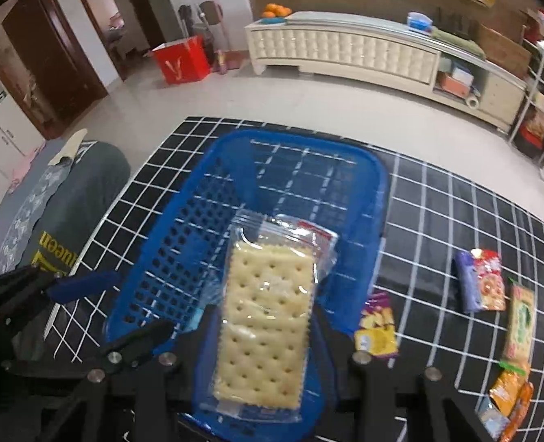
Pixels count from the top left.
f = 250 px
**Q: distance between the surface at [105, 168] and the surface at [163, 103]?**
About 1194 mm

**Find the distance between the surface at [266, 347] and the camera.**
About 92 mm

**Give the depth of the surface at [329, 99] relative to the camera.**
About 1214 mm

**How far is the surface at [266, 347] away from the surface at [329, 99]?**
About 1365 mm

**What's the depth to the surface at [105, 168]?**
About 593 mm

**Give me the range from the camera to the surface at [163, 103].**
About 1520 mm

